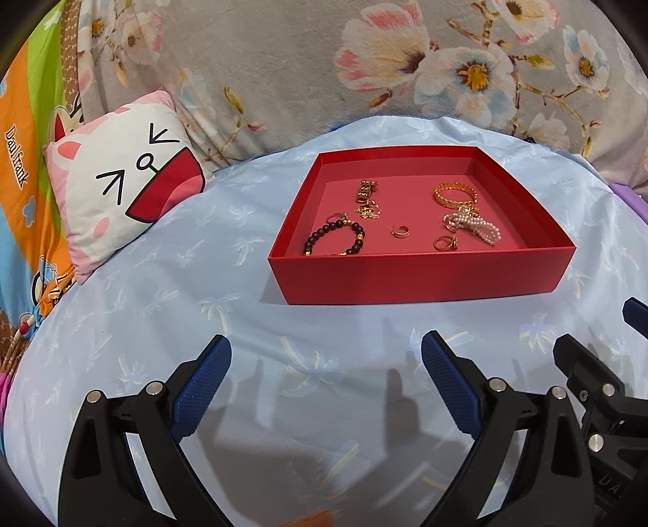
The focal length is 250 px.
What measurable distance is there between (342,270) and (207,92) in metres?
0.509

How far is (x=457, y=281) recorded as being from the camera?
155mm

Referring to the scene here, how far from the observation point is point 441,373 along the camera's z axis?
8.7 cm

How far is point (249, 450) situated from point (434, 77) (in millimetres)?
552

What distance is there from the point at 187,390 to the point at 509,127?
2.015 feet

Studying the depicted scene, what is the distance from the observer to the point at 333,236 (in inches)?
10.05

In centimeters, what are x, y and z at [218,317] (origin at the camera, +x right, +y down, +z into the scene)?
(-8.9, 4.6, 19.2)

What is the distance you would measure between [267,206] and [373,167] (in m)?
0.163

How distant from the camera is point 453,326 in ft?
0.501

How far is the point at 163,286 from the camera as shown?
241 mm

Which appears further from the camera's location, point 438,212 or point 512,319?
point 438,212

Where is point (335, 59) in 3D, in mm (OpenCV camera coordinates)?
(20, -362, 335)

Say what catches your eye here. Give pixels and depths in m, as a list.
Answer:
- red tray (421, 280): 0.159 m

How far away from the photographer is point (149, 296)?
0.762 ft

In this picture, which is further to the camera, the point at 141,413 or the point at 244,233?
the point at 244,233

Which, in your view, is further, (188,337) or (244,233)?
(244,233)

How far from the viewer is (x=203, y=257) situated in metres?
0.275

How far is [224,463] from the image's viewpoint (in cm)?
10.1
